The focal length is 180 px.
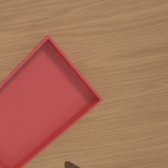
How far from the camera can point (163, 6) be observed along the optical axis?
318mm

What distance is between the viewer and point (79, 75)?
0.900ft

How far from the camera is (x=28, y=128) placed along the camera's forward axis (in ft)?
0.907

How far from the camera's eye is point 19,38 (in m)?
0.256

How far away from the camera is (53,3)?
0.875ft

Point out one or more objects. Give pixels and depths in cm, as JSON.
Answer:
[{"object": "tray", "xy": [30, 109], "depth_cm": 27.3}]

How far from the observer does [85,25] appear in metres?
0.286

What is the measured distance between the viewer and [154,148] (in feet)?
1.189
